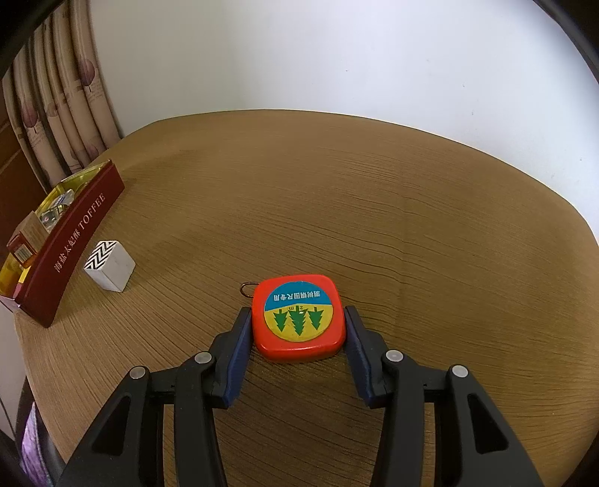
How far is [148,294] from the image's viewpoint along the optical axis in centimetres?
14.0

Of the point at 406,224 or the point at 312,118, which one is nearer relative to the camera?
the point at 406,224

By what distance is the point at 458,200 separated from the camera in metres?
0.184

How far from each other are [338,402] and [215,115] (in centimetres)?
49.2

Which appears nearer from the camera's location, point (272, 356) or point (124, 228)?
point (272, 356)

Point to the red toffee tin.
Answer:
[75,239]

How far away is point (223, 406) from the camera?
0.062 m

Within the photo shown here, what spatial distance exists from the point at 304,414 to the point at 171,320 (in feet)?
0.327

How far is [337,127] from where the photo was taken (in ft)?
0.935

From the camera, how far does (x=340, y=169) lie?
0.216 meters

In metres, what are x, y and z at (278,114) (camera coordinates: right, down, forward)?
(-0.041, -0.237, 0.338)

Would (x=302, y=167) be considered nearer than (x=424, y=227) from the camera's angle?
No

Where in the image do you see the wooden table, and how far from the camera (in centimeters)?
(356, 195), 19.0 centimeters

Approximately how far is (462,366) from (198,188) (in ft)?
0.822

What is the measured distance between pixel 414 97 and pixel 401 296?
1.081ft

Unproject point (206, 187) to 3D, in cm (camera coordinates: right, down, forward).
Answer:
(-9.8, -6.7, 21.3)

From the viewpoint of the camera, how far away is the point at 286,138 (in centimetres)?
27.0

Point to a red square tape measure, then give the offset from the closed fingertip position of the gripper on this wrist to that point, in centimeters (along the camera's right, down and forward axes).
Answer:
(297,314), offset (-0.4, -0.8, -2.6)

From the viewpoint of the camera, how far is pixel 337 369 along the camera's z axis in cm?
10.8

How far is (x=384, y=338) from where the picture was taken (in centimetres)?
11.6
